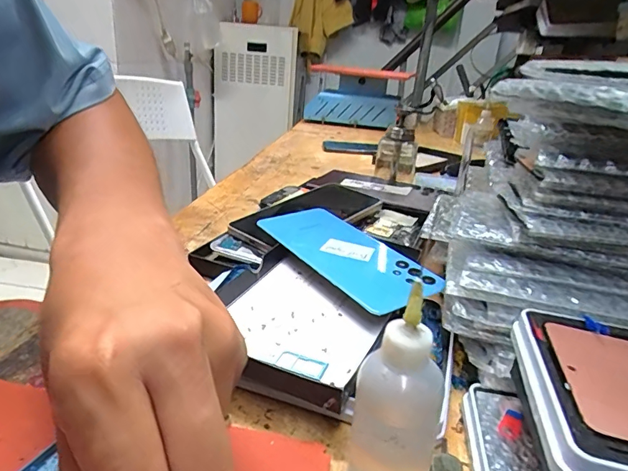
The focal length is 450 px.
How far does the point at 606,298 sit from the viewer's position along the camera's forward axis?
0.248 metres

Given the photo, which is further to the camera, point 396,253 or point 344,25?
point 344,25

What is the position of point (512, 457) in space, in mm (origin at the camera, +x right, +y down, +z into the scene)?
(94, 105, 214)

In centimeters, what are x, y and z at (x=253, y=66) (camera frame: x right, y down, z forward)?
(-25.0, -70.2, 188.7)

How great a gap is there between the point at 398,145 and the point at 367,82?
555mm

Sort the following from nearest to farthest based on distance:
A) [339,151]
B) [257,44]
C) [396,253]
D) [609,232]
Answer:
[609,232] → [396,253] → [339,151] → [257,44]

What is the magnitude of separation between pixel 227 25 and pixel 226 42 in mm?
63

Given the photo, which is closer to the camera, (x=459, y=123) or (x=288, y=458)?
(x=288, y=458)

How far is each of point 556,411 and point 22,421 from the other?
24.2 centimetres

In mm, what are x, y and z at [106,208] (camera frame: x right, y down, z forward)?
(-107, -14, 234)

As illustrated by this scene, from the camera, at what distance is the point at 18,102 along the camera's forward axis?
0.283 metres

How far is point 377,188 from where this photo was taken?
54.3cm

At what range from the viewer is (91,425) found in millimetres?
133

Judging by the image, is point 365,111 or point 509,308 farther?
point 365,111

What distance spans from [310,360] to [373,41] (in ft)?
6.802

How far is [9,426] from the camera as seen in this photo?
0.728 feet

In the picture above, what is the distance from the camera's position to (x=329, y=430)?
0.244 m

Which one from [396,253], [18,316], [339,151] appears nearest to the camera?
[396,253]

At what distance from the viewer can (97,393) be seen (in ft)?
0.441

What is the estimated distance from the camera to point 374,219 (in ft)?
1.581

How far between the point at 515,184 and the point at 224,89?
1812 millimetres

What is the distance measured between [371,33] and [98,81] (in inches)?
76.32

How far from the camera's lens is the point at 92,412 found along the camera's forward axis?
133mm
